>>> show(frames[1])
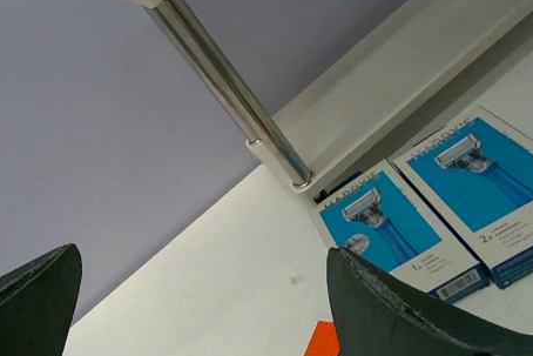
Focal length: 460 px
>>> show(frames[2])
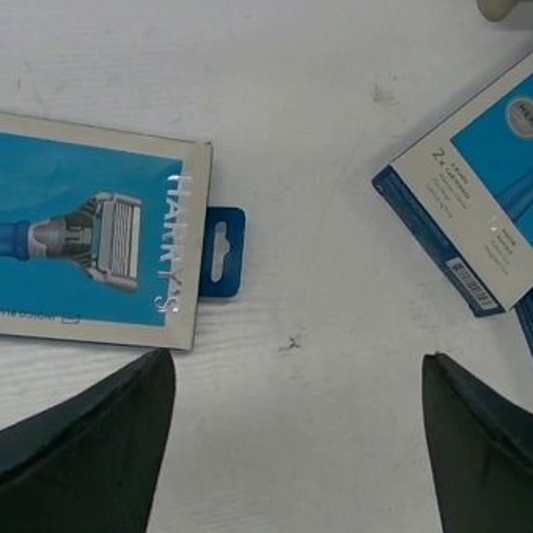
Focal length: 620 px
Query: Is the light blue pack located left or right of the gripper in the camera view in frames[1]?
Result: Right
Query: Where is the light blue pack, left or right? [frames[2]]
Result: Right
